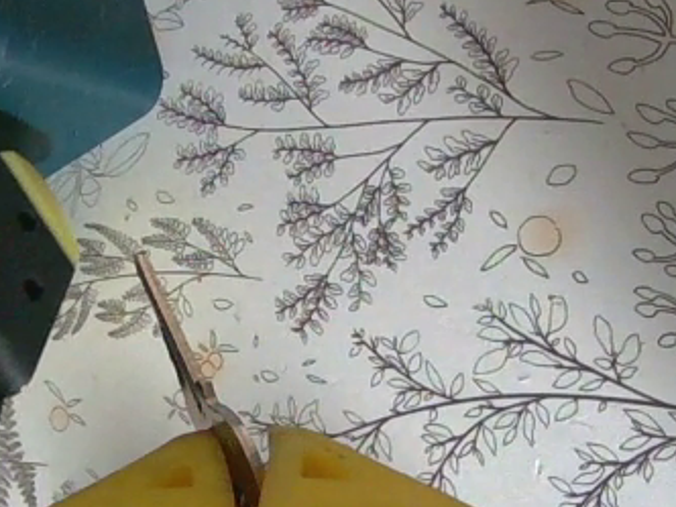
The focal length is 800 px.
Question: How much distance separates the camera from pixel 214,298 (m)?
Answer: 0.220 m

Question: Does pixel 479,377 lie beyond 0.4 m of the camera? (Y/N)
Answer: N

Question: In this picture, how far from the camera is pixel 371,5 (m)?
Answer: 0.197 m

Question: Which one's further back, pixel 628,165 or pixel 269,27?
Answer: Pixel 269,27

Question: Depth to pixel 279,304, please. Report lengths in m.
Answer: 0.210 m

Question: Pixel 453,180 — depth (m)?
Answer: 0.187 m

